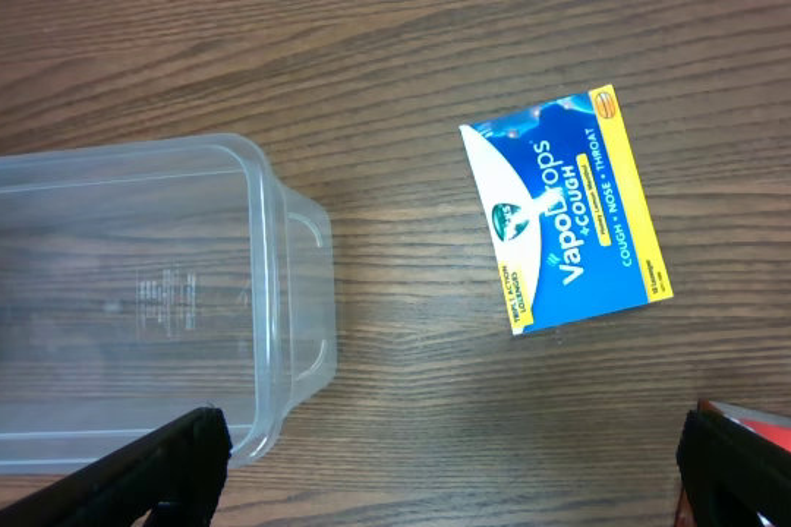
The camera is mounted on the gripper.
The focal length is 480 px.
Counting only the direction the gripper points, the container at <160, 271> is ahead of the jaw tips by 7.8 inches.
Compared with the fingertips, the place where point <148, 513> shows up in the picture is lower.
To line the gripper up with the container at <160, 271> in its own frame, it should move 7.2 inches to the left and 2.3 inches down.
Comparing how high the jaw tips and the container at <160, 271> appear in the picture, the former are lower.
